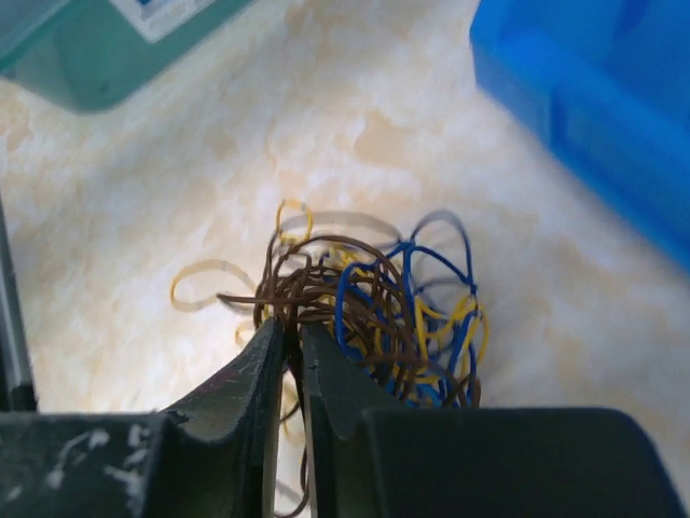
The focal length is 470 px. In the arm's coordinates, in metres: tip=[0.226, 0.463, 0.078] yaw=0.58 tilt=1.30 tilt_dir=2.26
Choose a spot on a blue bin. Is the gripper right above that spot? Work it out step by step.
Blue bin: at (679, 139)
Where the gripper would land: (351, 363)
Offset right in the picture ≈ 0.115 m
Offset up in the picture ≈ 0.041 m
Picture right, in the arm's axes = (cos(yaw), sin(yaw)) = (cos(0.58), sin(0.58)) = (0.836, 0.548)
Picture up, in the arm's axes = (-sin(yaw), cos(yaw)) = (-0.548, 0.836)
Move = offset right × picture right + offset up × picture up = 0.115 × (0.836, 0.548) + 0.041 × (-0.548, 0.836) = (0.074, 0.097) m
Goal = tip + move = (0.226, 0.463) + (0.074, 0.097) = (0.300, 0.560) m
Distance to move = √(0.074² + 0.097²) = 0.122 m
Lined up (within 0.02 m)? 0.122 ≥ 0.02, so no
